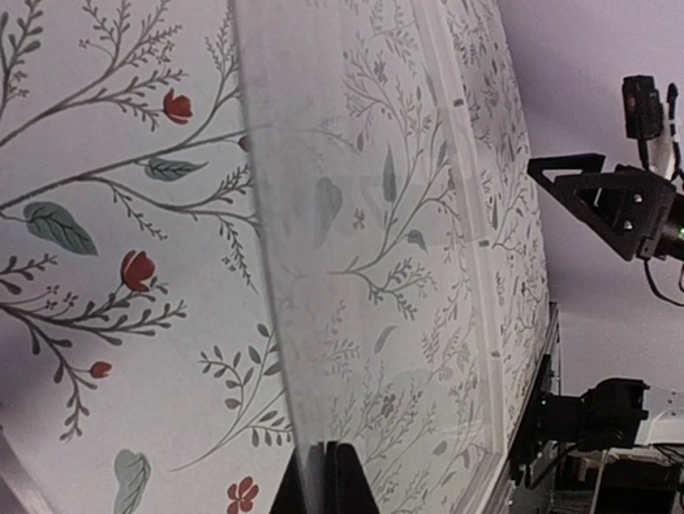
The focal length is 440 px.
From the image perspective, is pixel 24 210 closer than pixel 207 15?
Yes

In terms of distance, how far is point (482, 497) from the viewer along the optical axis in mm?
351

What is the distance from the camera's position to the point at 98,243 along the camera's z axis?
10.9 cm

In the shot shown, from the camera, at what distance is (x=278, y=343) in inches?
6.53

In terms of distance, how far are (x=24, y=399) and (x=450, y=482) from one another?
31.2 centimetres

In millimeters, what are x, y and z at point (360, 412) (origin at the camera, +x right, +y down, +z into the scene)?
(9, 77, 211)

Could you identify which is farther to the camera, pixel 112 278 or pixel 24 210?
pixel 112 278

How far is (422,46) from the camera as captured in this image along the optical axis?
0.916 ft

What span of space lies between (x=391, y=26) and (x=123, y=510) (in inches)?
10.84

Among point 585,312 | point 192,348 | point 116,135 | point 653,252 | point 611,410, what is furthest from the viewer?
point 585,312

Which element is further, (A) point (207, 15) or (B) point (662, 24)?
(B) point (662, 24)

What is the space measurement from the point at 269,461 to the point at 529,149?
1.709 feet

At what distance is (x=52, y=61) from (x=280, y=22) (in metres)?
0.102

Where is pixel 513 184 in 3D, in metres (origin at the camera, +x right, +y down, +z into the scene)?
(0.188, -0.077, 0.455)

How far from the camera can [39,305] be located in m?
0.095

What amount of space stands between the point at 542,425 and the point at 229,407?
0.497m

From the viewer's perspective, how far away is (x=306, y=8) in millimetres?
181

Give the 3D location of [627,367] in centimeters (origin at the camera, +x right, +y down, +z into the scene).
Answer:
(50.4, 19.8, 66.1)

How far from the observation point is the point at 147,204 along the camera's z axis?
121 mm

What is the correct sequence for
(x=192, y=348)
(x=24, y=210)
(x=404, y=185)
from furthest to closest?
(x=404, y=185)
(x=192, y=348)
(x=24, y=210)

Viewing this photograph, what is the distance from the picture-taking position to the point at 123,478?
0.110 meters

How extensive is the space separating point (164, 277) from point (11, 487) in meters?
0.077

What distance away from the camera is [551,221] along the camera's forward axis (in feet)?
2.048
